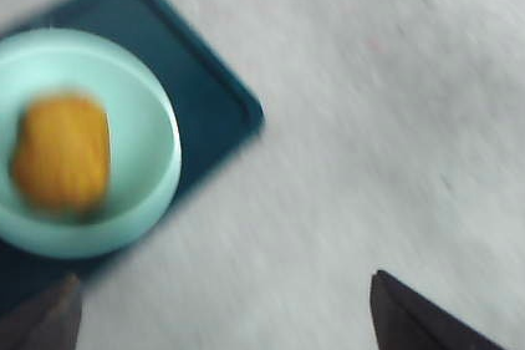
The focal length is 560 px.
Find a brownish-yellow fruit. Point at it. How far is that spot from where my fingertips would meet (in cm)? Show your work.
Where the fingertips would meet: pixel (232, 289), depth ≈ 12.3 cm
Brownish-yellow fruit: pixel (60, 155), depth ≈ 31.5 cm
Forward = object depth − fingertip depth = 31.5 − 12.3 = 19.2 cm
Right of the fingertips ≈ -9.5 cm
Down from the fingertips ≈ -2.9 cm
Total distance = √(forward² + right² + down²) = √(19.2² + (-9.5)² + (-2.9)²) = 21.6 cm
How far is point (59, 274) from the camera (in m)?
0.332
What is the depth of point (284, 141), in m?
0.427
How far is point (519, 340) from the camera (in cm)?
42.5
